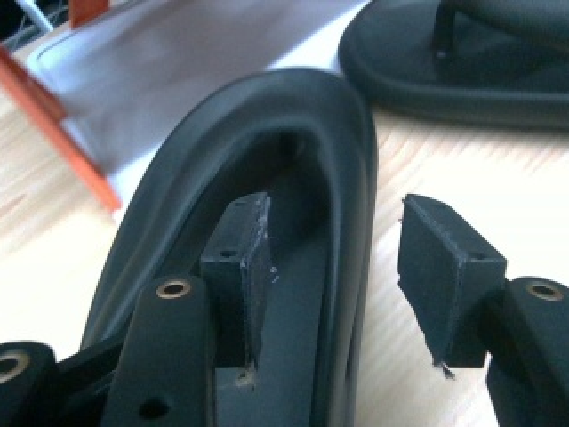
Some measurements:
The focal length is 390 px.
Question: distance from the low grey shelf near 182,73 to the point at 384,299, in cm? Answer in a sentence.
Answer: The estimated distance from the point at 384,299 to the low grey shelf near 182,73 is 21.2 cm.

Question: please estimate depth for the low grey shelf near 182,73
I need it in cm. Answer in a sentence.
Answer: The low grey shelf near 182,73 sits 27.8 cm from the camera.

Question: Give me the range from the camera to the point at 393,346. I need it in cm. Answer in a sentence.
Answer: The point at 393,346 appears at a camera distance of 15.5 cm.

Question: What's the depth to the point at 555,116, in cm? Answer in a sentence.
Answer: In this image, the depth of the point at 555,116 is roughly 18.2 cm.

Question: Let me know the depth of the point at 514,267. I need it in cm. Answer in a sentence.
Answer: Measured from the camera, the point at 514,267 is 16.0 cm away.

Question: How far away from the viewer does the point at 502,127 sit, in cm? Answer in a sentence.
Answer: The point at 502,127 lies at roughly 20.0 cm from the camera.

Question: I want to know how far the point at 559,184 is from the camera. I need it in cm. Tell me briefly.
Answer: The point at 559,184 is at a depth of 17.6 cm.

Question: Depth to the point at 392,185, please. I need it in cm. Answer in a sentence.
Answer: From the lens, the point at 392,185 is about 19.6 cm away.

